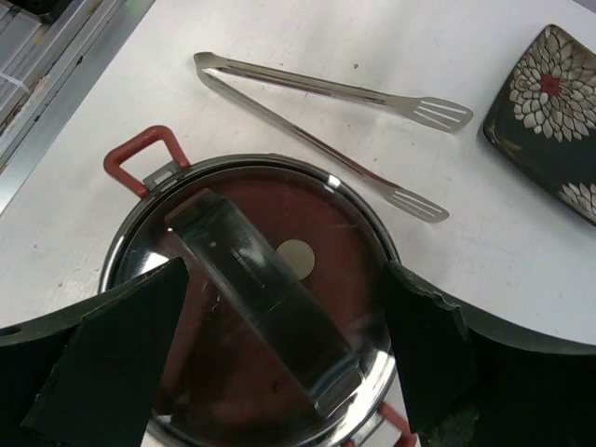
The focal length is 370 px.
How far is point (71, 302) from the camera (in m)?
0.285
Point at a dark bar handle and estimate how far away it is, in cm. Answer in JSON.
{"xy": [264, 302], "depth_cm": 13.3}
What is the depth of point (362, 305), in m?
0.178
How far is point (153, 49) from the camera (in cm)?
34.5
